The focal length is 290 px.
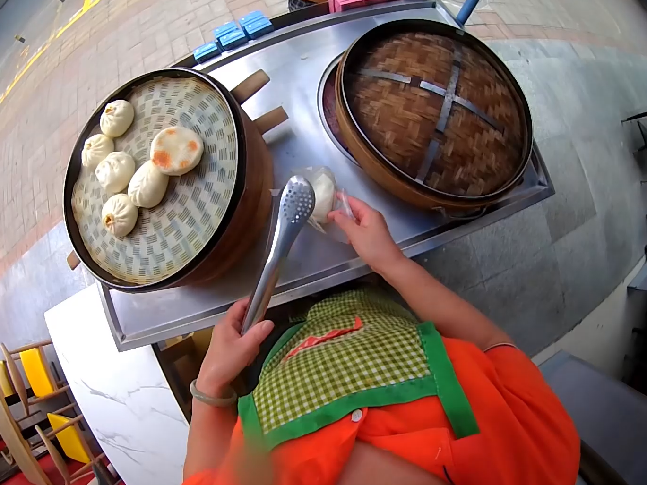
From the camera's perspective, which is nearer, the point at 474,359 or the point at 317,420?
the point at 317,420

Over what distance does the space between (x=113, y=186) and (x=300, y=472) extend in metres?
0.55

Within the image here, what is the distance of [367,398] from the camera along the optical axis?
231 mm

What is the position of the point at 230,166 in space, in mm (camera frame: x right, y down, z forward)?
(-151, -126, 452)

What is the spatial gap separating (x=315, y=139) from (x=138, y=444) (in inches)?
47.65

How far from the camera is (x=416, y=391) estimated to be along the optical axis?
229 mm

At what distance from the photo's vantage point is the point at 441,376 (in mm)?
235

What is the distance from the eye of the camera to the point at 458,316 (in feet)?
1.29

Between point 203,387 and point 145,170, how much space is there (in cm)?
36.6

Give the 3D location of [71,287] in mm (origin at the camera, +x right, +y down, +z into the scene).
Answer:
(-1775, 313, 1472)

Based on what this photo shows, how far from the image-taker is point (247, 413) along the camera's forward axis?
0.27 metres

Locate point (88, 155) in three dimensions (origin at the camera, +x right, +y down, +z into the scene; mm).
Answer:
(-467, -187, 427)

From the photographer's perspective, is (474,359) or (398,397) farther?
(474,359)

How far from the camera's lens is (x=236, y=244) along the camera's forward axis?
20.13 inches

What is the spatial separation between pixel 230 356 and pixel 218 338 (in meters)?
0.03

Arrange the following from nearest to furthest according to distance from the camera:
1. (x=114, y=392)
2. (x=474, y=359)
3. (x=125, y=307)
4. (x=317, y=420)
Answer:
1. (x=317, y=420)
2. (x=474, y=359)
3. (x=125, y=307)
4. (x=114, y=392)

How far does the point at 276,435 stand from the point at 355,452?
0.08 meters

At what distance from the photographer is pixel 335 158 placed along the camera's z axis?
0.61 metres

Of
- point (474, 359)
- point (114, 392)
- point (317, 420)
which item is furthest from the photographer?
point (114, 392)

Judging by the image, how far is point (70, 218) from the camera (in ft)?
1.44

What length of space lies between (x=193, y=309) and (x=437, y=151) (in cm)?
63.6

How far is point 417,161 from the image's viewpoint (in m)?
0.51
